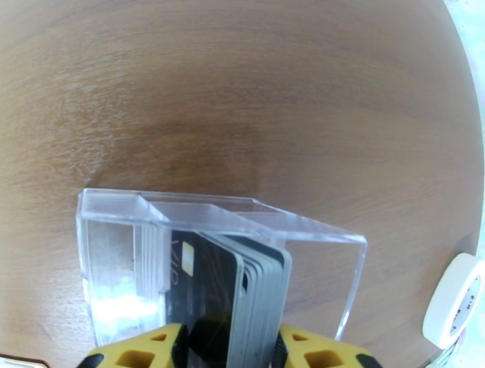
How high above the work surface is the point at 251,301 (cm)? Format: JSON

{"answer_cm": 6.4}

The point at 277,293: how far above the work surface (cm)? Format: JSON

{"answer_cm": 6.3}

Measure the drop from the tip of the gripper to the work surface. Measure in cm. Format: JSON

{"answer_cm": 4.8}

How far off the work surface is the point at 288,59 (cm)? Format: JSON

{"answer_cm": 0.0}

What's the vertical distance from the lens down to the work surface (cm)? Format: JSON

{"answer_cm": 12.6}

